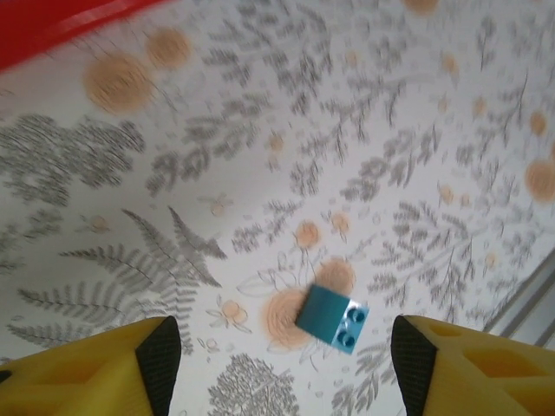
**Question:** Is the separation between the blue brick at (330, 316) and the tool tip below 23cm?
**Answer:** yes

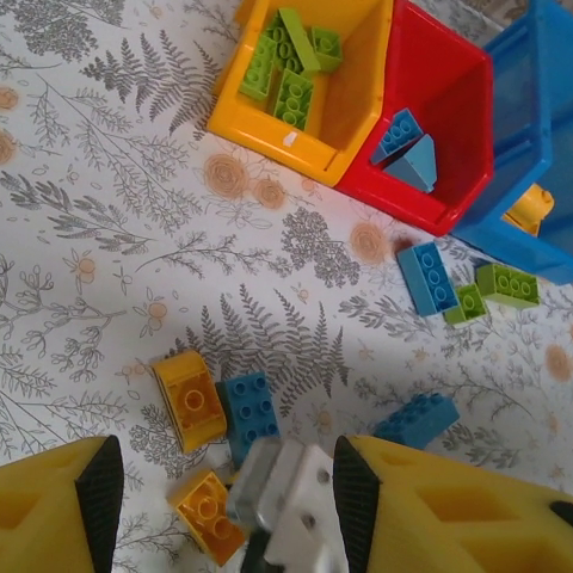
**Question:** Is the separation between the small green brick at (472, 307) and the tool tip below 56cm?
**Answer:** yes

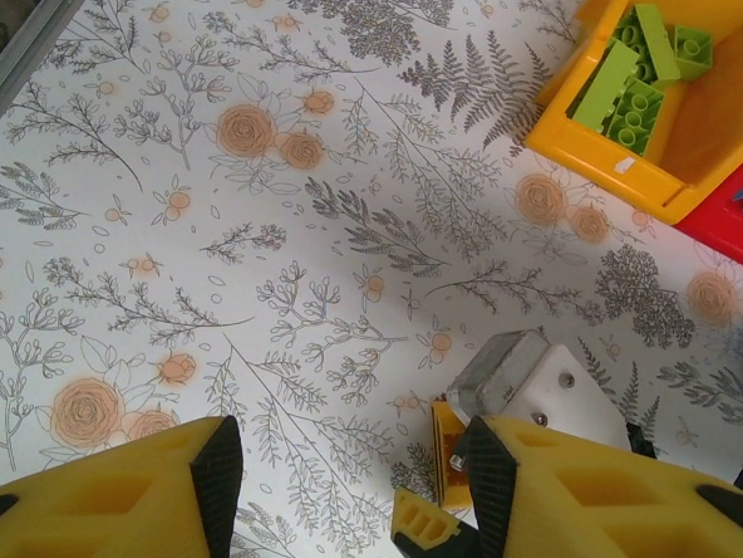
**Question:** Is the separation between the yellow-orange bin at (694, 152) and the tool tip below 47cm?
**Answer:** yes

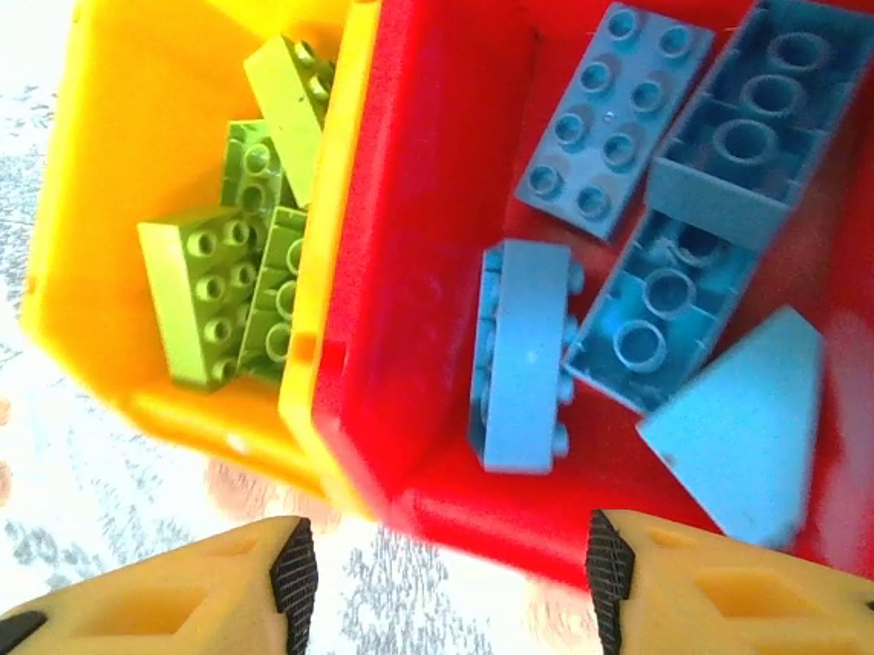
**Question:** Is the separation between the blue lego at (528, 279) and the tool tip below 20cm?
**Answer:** yes

